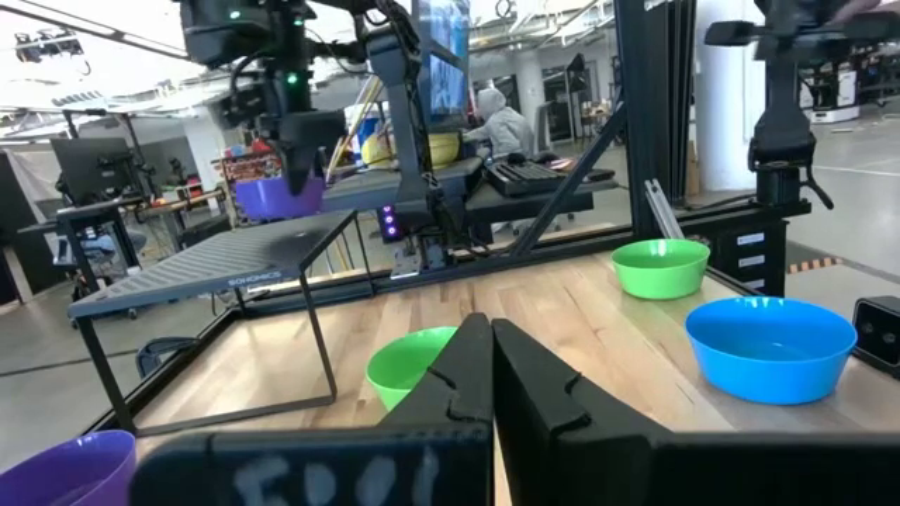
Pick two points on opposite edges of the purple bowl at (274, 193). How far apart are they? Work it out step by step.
Actual size ≈ 10.5 cm
Edge pixels: (237, 200), (323, 194)
Size in the image = sqrt((323 - 237)^2 + (200 - 194)^2) = 86 px
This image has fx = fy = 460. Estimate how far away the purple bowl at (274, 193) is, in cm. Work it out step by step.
Depth = focal length * actual size / size in the image = 460 * 10.5 / 86 = 56.2 cm
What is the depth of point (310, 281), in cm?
84.5
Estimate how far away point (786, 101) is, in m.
0.664
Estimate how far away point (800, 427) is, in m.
0.318
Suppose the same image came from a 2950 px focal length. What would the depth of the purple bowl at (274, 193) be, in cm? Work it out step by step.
Depth = focal length * actual size / size in the image = 2950 * 10.5 / 86 = 360.2 cm
